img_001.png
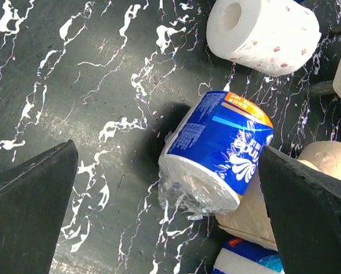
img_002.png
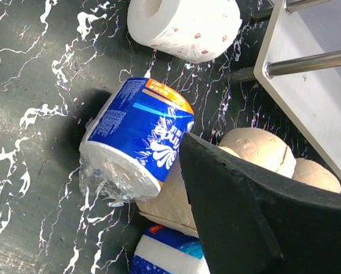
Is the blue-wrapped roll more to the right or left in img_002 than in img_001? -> left
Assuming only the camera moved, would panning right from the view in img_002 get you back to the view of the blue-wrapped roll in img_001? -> no
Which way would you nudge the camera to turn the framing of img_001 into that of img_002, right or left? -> right
